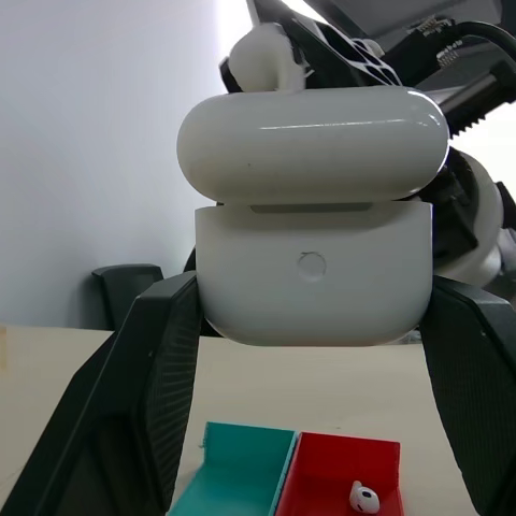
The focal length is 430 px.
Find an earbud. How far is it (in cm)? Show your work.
Pixel: (363, 499)
Edges: (349, 497), (377, 497)
Apparent span = 377 - 349 = 28 px
True span ~ 2.0 cm
Depth = focal length * true span / apparent span = 430 * 2.0 / 28 = 30.7 cm
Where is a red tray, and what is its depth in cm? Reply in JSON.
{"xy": [326, 467], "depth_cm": 33.4}
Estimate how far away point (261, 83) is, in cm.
9.7
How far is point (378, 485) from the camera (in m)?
0.327
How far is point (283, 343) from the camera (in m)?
0.090
